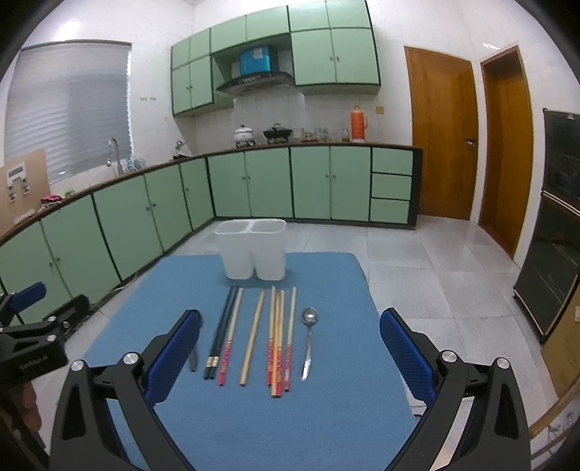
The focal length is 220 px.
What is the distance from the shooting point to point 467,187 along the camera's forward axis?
1931 millimetres

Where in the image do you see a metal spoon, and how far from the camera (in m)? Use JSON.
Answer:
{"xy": [309, 341], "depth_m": 0.335}

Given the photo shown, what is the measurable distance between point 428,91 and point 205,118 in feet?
8.961

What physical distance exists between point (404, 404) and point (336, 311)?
0.215 meters

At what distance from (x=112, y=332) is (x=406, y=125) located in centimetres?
267.9

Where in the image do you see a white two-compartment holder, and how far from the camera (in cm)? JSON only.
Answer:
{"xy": [253, 248], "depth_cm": 46.0}

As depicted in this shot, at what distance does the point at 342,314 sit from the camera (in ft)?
1.268

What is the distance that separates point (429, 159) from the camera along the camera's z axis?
6.430ft

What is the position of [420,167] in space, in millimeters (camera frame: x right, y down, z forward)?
(1119, -680, 1590)

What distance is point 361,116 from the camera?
1.614 m

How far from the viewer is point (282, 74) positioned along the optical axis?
1606 millimetres

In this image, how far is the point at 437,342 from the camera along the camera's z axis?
78.8 centimetres

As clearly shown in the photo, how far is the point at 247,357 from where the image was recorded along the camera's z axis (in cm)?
30.6

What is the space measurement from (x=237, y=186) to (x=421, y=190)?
2.030 metres

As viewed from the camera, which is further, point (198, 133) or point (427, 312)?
point (198, 133)

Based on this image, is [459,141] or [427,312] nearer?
[427,312]

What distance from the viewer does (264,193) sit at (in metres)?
2.142

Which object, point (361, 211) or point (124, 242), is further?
point (361, 211)

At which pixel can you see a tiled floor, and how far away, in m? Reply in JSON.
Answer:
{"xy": [417, 275], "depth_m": 1.262}

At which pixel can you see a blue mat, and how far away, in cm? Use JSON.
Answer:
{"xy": [326, 417], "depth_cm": 21.6}

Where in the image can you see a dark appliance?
(558, 225)

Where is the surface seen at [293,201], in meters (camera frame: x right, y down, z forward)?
(0.032, -0.429, 2.094)
